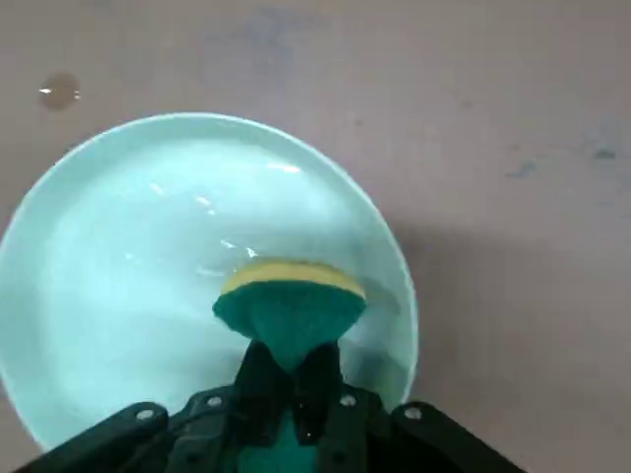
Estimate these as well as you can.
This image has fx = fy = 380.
Q1. Which one is deeper in the image, point x=570, y=459 or the sponge at x=290, y=301?
Options: the sponge at x=290, y=301 | point x=570, y=459
A1. point x=570, y=459

Q2. what depth is point x=533, y=314 at
Options: 8.3 centimeters | 16.9 centimeters
A2. 16.9 centimeters

Q3. So how far away from us is point x=296, y=178 in this picture?
Options: 27.5 centimeters | 16.2 centimeters
A3. 16.2 centimeters

Q4. What's the z-distance of point x=334, y=439 from the camera?
Options: 5.8 centimeters | 8.5 centimeters
A4. 8.5 centimeters

Q5. Checking: how far is point x=280, y=206 from the sponge at x=290, y=301?
Options: 4.9 centimeters | 2.7 centimeters
A5. 4.9 centimeters

